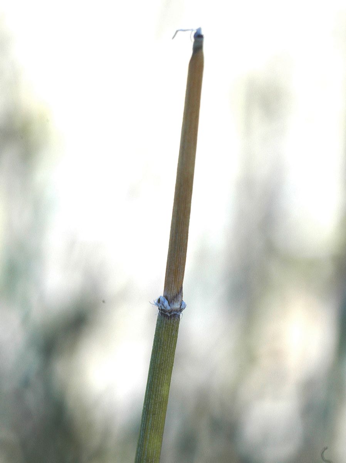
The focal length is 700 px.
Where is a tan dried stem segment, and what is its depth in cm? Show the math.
Pixel: (183, 179)
Edge pixels: (172, 305), (200, 34)
Size in pixels = √((200 - 172)² + (305 - 34)²) = 272 px
Actual size ≈ 3.2 cm
Distance from the camera = focal length × actual size / size in pixels = 700 × 3.2 / 272 = 8.2 cm
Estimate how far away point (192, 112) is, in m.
0.080
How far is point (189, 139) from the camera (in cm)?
8.1
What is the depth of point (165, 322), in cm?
8.9
